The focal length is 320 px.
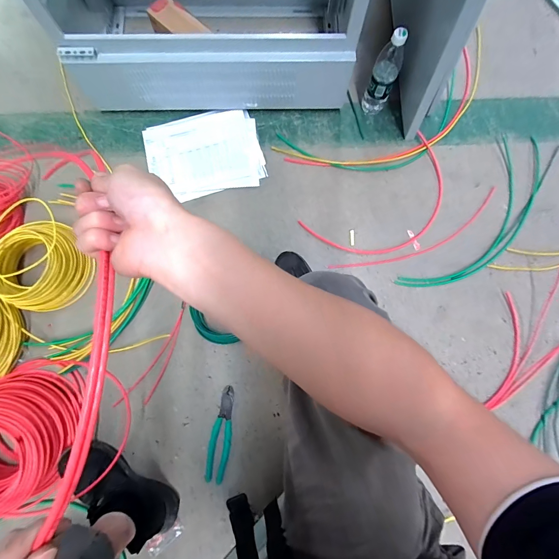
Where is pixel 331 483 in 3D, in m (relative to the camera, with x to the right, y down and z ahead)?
(0.053, 0.209, 0.324)

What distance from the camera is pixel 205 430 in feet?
2.41

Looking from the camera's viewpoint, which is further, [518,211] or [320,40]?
[518,211]

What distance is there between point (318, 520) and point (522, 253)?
0.83m

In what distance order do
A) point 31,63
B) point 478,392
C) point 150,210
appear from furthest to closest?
1. point 31,63
2. point 478,392
3. point 150,210

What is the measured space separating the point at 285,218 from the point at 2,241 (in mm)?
668

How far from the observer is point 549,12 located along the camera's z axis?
969mm

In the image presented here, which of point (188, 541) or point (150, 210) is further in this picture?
point (188, 541)

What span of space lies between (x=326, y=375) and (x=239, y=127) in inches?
32.99

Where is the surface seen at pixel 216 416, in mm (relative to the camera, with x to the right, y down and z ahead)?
(-149, 322, 743)

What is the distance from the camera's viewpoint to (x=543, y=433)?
0.73 m

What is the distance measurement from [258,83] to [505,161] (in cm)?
71.0

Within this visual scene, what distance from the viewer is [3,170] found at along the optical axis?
0.85m

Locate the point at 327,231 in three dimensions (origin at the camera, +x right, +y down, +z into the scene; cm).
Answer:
(12.8, -12.7, 83.5)

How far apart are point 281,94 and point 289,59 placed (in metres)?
0.09

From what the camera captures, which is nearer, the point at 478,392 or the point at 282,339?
the point at 282,339

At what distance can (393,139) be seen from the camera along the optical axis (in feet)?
2.95

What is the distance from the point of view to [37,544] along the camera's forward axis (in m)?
0.24

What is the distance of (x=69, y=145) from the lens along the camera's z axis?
876 mm

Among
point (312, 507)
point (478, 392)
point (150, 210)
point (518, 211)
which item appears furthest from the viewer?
point (518, 211)

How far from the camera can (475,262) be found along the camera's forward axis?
83.0 cm

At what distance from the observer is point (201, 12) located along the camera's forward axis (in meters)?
0.98

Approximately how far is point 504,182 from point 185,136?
89.3 cm
